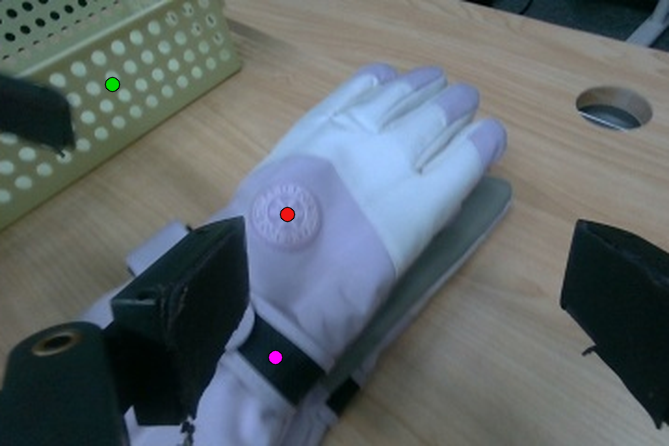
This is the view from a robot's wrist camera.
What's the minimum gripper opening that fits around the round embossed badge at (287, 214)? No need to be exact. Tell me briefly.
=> Around 0.03 m across.
